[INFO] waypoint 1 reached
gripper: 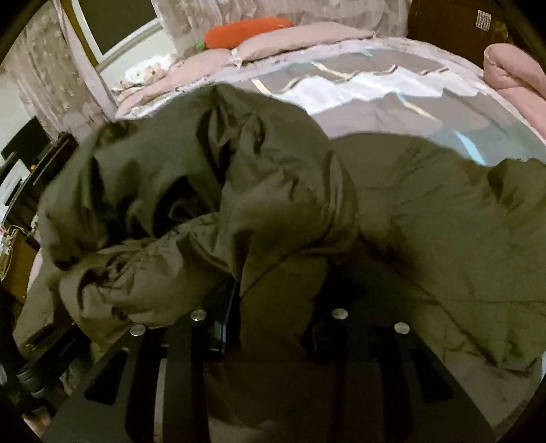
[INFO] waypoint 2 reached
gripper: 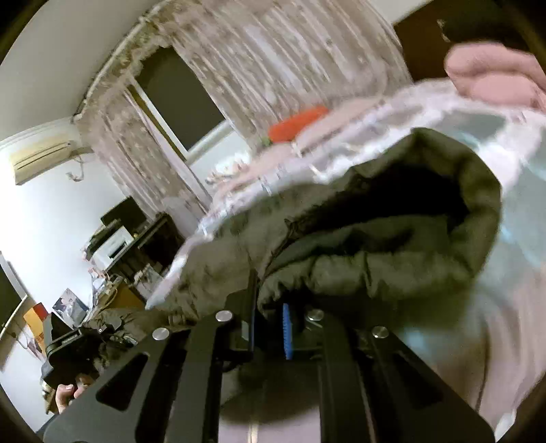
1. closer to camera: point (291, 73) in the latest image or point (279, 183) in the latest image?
Point (279, 183) in the latest image.
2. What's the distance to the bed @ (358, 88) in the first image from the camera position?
29.8 centimeters.
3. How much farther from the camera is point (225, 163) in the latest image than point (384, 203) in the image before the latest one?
129.1 centimeters.
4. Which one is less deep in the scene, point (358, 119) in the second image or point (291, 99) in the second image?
Point (358, 119) in the second image.
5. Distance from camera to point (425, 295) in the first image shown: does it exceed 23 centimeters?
Nope.
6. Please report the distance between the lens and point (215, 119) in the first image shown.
13.0 centimeters.
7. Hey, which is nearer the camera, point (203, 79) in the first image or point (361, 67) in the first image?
Point (361, 67) in the first image.
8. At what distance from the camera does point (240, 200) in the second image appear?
114.9 centimeters.
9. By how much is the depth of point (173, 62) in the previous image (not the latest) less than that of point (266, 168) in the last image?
63.2 centimeters.
